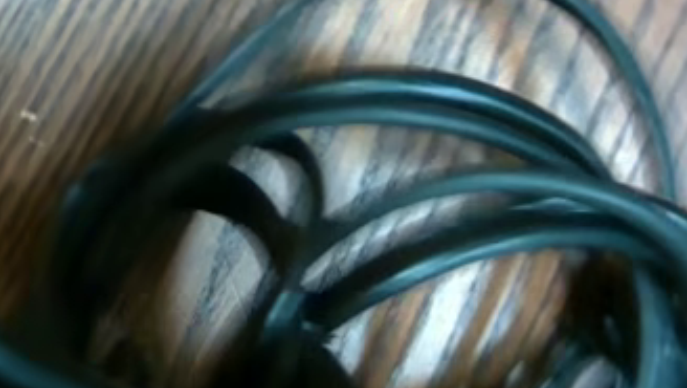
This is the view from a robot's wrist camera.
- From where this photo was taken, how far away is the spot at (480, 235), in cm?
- 12.7 centimetres
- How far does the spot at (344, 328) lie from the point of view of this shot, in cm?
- 13.5 centimetres
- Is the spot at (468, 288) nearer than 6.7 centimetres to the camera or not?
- No
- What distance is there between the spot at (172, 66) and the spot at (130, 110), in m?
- 0.010 metres
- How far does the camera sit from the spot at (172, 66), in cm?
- 11.2 centimetres
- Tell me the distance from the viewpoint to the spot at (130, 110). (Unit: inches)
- 4.4 inches
